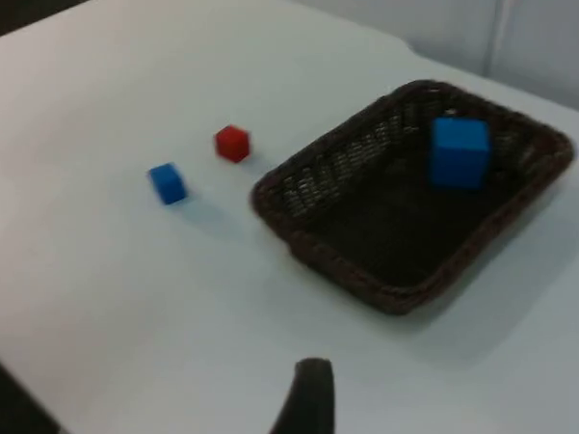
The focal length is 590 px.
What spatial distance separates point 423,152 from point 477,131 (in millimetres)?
84

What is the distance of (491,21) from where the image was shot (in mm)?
783

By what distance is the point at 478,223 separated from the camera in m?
0.578

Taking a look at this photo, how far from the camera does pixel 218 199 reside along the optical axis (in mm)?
630

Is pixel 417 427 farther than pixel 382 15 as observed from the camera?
No

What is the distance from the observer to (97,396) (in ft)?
1.501

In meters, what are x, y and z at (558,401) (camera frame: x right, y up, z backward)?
(0.205, -0.141, -0.447)

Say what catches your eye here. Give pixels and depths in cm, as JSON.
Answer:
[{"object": "basket", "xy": [273, 199], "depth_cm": 54.1}]

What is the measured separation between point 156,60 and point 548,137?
1.764ft

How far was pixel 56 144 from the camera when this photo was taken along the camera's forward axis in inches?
27.75

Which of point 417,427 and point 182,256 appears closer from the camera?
point 417,427

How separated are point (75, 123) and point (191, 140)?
0.495ft

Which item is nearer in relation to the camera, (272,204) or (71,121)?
(272,204)

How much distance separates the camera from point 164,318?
0.512m

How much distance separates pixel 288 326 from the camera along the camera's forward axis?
504 mm

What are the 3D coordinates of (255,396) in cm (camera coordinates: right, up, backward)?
(-2.6, -14.0, -45.4)

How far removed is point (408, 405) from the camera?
446 millimetres

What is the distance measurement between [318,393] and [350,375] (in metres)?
0.386
